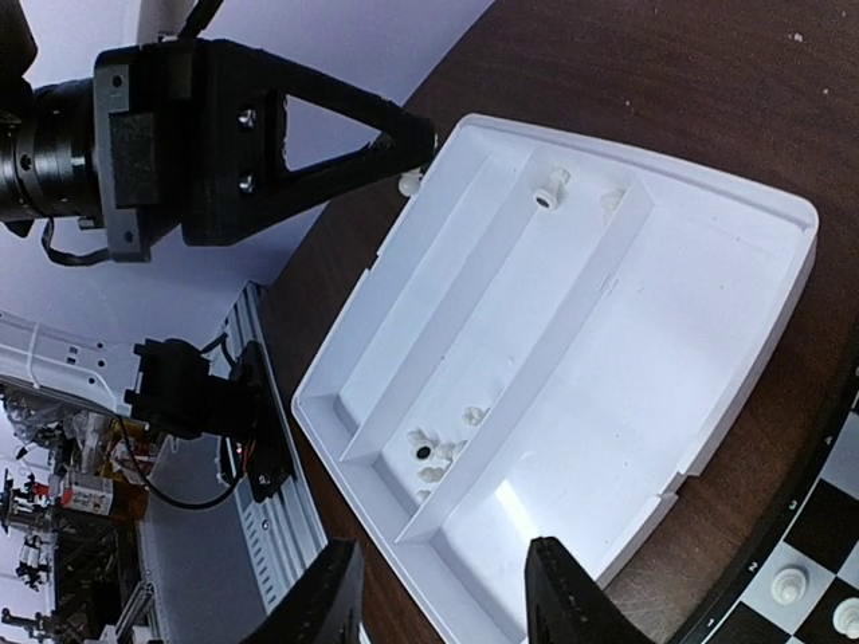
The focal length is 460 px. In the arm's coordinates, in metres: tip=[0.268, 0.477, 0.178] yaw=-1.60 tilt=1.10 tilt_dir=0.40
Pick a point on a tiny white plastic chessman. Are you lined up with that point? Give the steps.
Tiny white plastic chessman: at (788, 586)
Spot straight below the gripper: (616, 547)
Error right in the picture: about 0.071 m
Error up in the picture: about -0.034 m
Picture right, in the arm's axes = (cos(yaw), sin(yaw)) = (cos(-1.60), sin(-1.60)) = (-0.029, -1.000)
Picture up, in the arm's axes = (-sin(yaw), cos(yaw)) = (1.000, -0.029)
Move = error right * picture right + error up * picture up = 0.071 * (-0.029, -1.000) + (-0.034) * (1.000, -0.029) = (-0.036, -0.070) m
Target = tip + move = (0.268, 0.477) + (-0.036, -0.070) = (0.232, 0.407) m
Distance to move = sqrt((-0.036)^2 + (-0.070)^2) = 0.079 m
Lined up (within 0.02 m)? 0.079 >= 0.02, so no
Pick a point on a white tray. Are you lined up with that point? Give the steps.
White tray: at (610, 322)
Spot straight below the gripper: (616, 547)
Error right in the picture: about 0.005 m
Error up in the picture: about 0.122 m
Picture right, in the arm's axes = (cos(yaw), sin(yaw)) = (cos(-1.60), sin(-1.60)) = (-0.029, -1.000)
Picture up, in the arm's axes = (-sin(yaw), cos(yaw)) = (1.000, -0.029)
Move = error right * picture right + error up * picture up = 0.005 * (-0.029, -1.000) + 0.122 * (1.000, -0.029) = (0.122, -0.009) m
Target = tip + move = (0.268, 0.477) + (0.122, -0.009) = (0.390, 0.468) m
Distance to move = sqrt(0.122^2 + (-0.009)^2) = 0.122 m
Lined up (within 0.02 m)? 0.122 >= 0.02, so no
